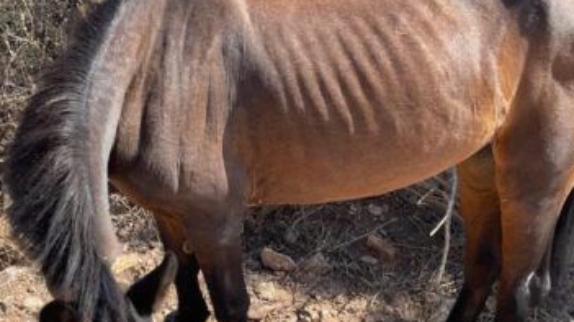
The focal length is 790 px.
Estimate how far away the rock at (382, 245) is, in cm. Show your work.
Endpoints: (364, 239), (395, 257)
Physical span ≈ 19.3 cm
Span in pixels = √((395 − 364)² + (257 − 239)²) = 36 px
Depth = focal length × physical span ÷ span in pixels = 790 × 19.3 ÷ 36 = 423.5 cm
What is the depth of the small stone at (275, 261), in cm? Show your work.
Endpoints: (259, 253), (294, 269)
Physical span ≈ 20.1 cm
Span in pixels = √((294 − 259)² + (269 − 253)²) = 38 px
Depth = focal length × physical span ÷ span in pixels = 790 × 20.1 ÷ 38 = 417.9 cm
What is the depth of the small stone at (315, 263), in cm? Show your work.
Endpoints: (299, 265), (330, 265)
Physical span ≈ 16.2 cm
Span in pixels = 330 − 299 = 31 px
Depth = focal length × physical span ÷ span in pixels = 790 × 16.2 ÷ 31 = 412.8 cm
